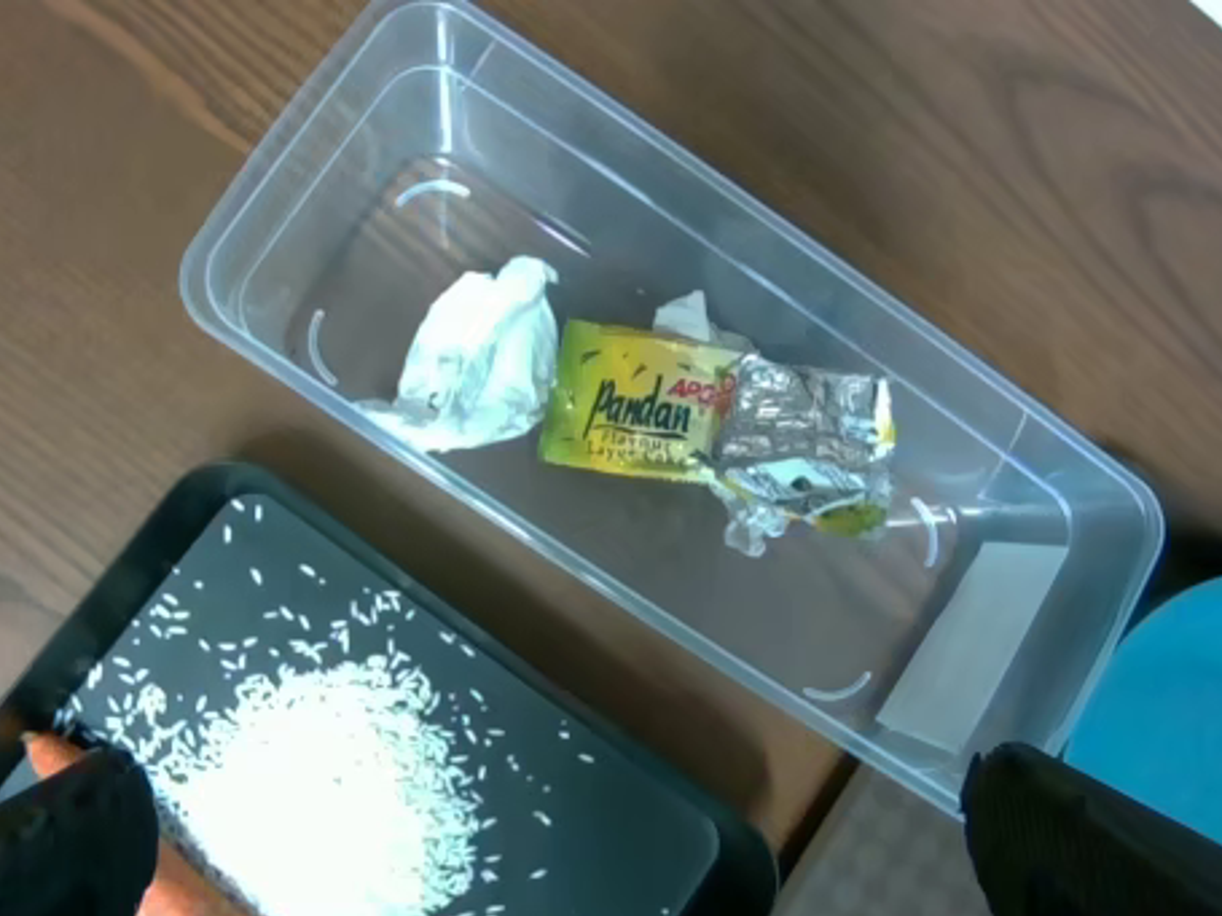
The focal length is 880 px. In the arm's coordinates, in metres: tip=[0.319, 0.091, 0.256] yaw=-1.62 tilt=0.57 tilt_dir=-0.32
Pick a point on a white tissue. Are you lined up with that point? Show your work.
White tissue: pixel (479, 361)
Spot straight below the gripper: (441, 624)
Offset right in the picture ~ 0.010 m
Offset up in the picture ~ 0.101 m
Picture right, in the arm's axes = (cos(yaw), sin(yaw)) = (cos(-1.62), sin(-1.62)) = (-0.049, -0.999)
Picture up, in the arm's axes = (-sin(yaw), cos(yaw)) = (0.999, -0.049)
Move = offset right * picture right + offset up * picture up = 0.010 * (-0.049, -0.999) + 0.101 * (0.999, -0.049) = (0.100, -0.015) m
Goal = tip + move = (0.319, 0.091) + (0.100, -0.015) = (0.419, 0.076) m
Distance to move = sqrt(0.100**2 + (-0.015)**2) = 0.101 m
Lined up (within 0.02 m)? 0.101 >= 0.02, so no
